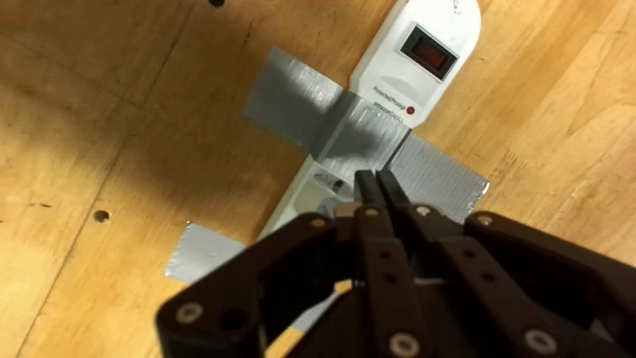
Q1. i need the depth for the spot at column 141, row 140
No need to be exact.
A1. 237 millimetres

Q2. i need the depth for the spot at column 68, row 236
No need to be exact.
A2. 252 millimetres

Q3. i need the depth for the charger at column 312, row 198
No need to be exact.
A3. 237 millimetres

